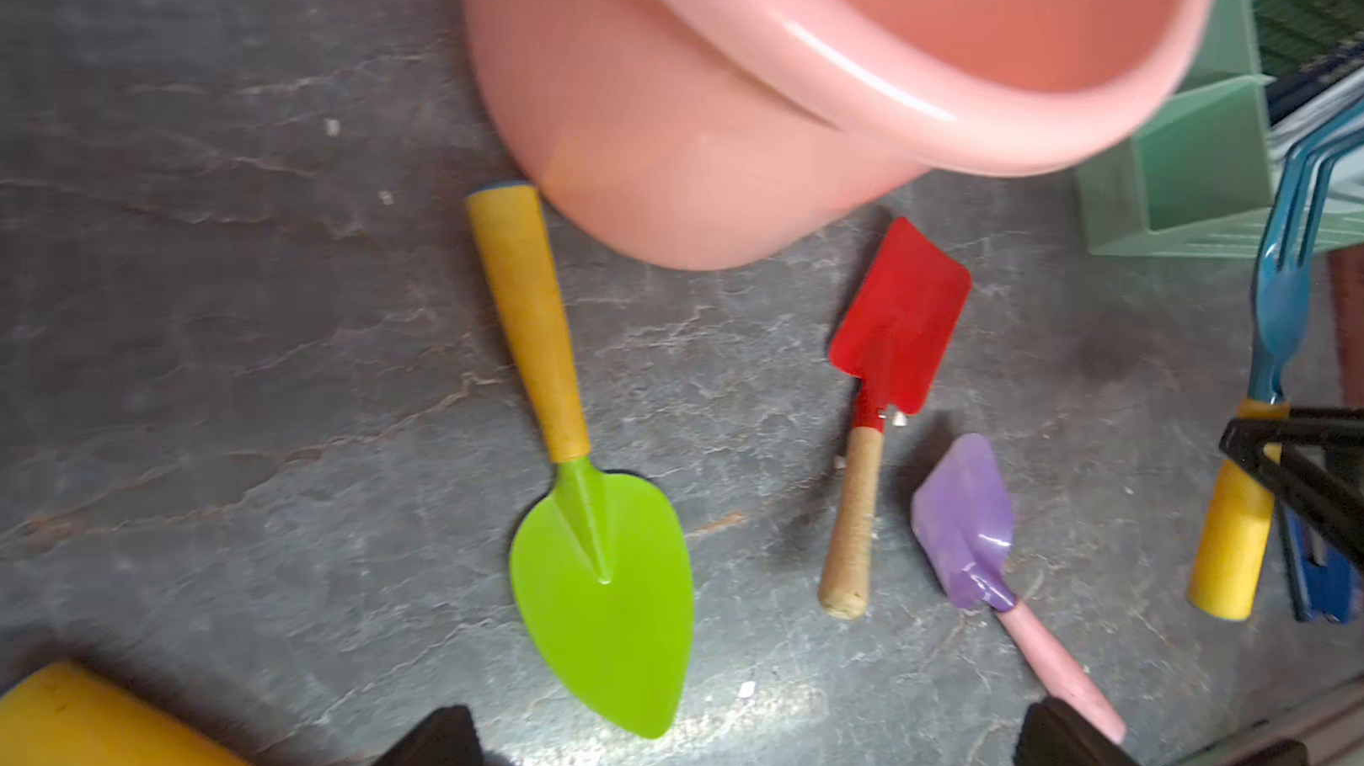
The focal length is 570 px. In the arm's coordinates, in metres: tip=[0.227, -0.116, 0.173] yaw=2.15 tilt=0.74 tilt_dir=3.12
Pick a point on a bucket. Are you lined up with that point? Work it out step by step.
Bucket: pixel (898, 56)
Spot straight below the gripper: (575, 583)
Gap right in the picture: about 0.020 m
Gap up in the picture: about 0.107 m
Picture right, in the arm's axes = (cos(yaw), sin(yaw)) = (cos(2.15), sin(2.15)) = (-0.547, 0.837)
Picture up, in the arm's axes = (-sin(yaw), cos(yaw)) = (-0.837, -0.547)
Move = gap right * picture right + gap up * picture up = 0.020 * (-0.547, 0.837) + 0.107 * (-0.837, -0.547) = (-0.100, -0.042) m
Goal = tip + move = (0.227, -0.116) + (-0.100, -0.042) = (0.127, -0.158) m
Length of the move = sqrt((-0.100)^2 + (-0.042)^2) = 0.108 m
Lined up (within 0.02 m)? 0.108 >= 0.02, so no
